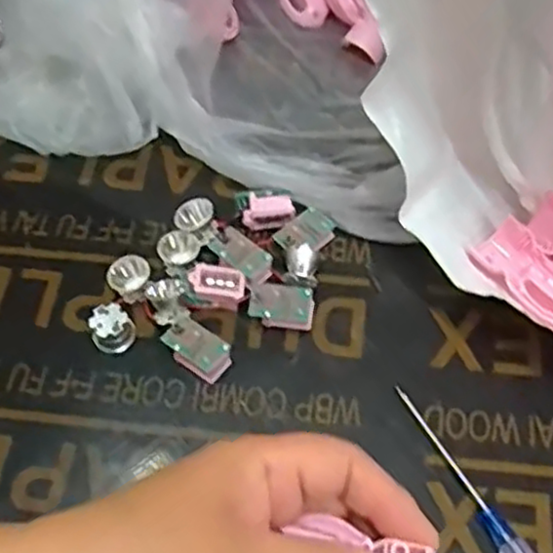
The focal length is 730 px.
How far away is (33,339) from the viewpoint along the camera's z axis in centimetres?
39.9

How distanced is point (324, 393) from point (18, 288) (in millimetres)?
185

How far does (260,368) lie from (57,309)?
120 millimetres

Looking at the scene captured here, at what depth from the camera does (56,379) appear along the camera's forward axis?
387 mm

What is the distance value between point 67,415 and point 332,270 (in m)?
0.166

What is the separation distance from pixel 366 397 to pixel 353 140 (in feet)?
0.558

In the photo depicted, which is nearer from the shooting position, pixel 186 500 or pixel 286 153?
pixel 186 500

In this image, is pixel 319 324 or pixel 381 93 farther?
pixel 319 324

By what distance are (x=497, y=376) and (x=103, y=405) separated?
0.209 metres

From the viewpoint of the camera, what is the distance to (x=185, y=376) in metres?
0.386

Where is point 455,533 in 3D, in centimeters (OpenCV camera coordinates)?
(8.5, 12.3, 34.2)

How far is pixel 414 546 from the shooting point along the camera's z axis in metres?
0.261

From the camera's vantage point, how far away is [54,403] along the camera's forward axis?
38.3 centimetres

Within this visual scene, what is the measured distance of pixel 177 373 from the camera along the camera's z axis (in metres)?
0.386

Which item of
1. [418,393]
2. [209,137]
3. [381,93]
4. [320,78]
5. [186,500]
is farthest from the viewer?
[320,78]

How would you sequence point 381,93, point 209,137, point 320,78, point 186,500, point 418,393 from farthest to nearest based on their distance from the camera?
point 320,78 > point 209,137 > point 418,393 > point 381,93 > point 186,500

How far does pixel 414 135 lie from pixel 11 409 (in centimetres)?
24.8

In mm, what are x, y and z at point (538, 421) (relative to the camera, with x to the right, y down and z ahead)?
(135, 75, 371)

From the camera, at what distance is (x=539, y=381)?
38.3 cm

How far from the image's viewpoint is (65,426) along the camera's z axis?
372 millimetres

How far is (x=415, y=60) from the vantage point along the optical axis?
33.1 centimetres

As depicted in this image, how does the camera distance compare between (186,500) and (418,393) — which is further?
(418,393)

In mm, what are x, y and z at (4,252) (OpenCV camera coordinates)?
(-159, -14, 429)
